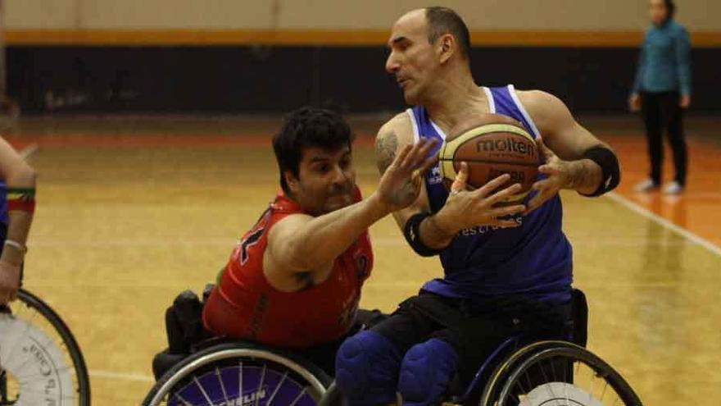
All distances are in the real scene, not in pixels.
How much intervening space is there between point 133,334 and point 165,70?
2309 centimetres

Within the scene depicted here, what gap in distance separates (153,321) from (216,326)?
5.45 m

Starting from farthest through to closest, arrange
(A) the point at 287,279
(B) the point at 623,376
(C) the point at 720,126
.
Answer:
1. (C) the point at 720,126
2. (B) the point at 623,376
3. (A) the point at 287,279

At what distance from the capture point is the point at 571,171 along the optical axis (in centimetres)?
712

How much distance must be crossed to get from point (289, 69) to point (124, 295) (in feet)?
70.4

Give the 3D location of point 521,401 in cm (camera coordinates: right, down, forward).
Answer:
(41, 51, 686)

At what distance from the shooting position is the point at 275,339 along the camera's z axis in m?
7.49

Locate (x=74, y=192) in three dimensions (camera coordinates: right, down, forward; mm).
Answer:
(-2377, -88, 22328)

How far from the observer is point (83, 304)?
1381 centimetres

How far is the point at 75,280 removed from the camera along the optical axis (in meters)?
15.1

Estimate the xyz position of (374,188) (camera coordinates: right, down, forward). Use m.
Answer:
(0.12, -0.13, 22.97)

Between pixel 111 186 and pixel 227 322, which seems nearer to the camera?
pixel 227 322

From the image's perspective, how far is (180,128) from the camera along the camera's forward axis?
3387cm

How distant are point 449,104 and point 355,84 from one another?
27915 mm

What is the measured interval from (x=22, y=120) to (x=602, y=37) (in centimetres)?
775

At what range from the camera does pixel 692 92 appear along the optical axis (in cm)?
3603

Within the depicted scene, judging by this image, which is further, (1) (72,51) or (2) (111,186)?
(1) (72,51)

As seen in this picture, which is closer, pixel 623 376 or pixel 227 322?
pixel 227 322

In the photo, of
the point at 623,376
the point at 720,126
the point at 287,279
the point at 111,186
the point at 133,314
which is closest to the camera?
the point at 287,279

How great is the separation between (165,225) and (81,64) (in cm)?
1668

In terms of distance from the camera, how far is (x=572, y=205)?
21422mm

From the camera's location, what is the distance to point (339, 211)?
6.83m

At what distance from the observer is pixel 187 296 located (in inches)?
312
